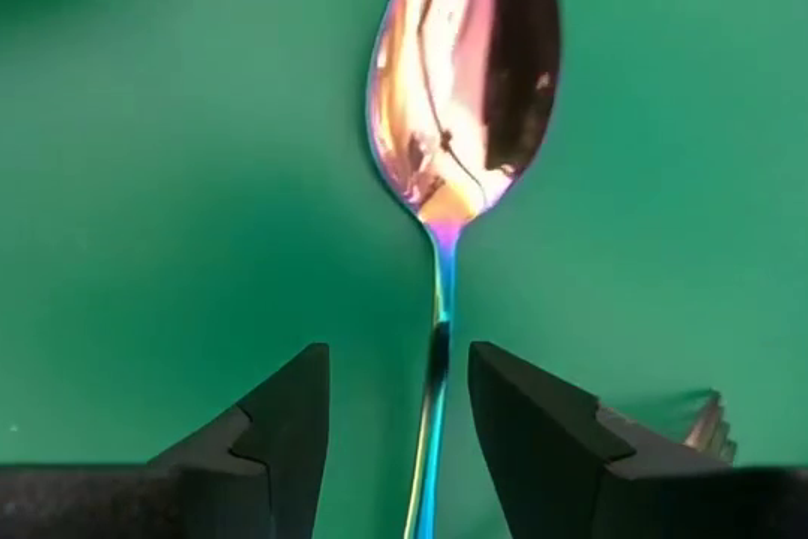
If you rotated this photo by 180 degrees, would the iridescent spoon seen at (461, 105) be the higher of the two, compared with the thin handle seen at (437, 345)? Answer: no
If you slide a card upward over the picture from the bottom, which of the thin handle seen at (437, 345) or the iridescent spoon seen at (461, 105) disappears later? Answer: the iridescent spoon
